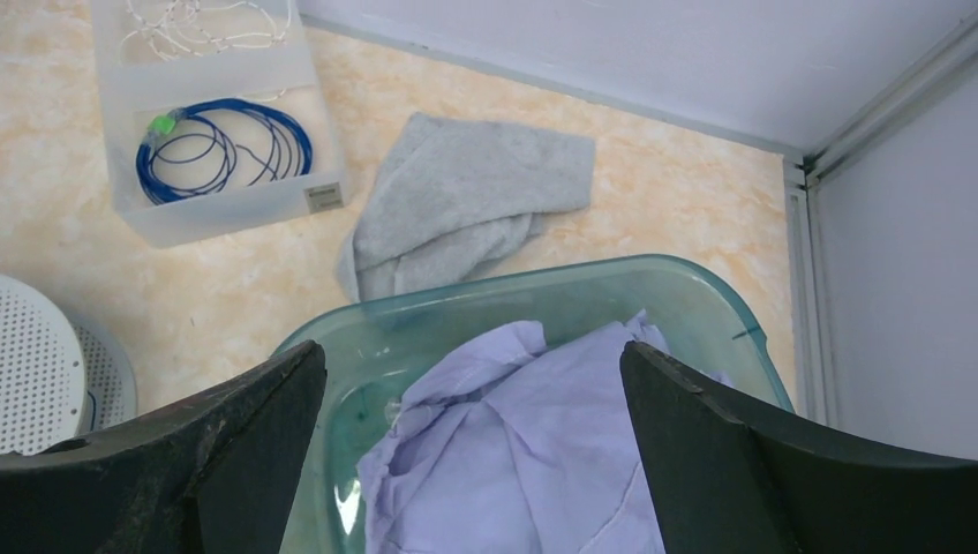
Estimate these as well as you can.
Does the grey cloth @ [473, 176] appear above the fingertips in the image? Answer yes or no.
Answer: Yes.
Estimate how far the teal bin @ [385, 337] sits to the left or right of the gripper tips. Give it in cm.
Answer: Roughly 7.2 cm to the left.
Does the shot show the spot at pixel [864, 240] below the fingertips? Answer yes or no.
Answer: No.
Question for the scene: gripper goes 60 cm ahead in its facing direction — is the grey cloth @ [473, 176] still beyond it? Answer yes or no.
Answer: no
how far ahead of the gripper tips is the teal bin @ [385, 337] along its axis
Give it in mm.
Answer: About 125 mm.
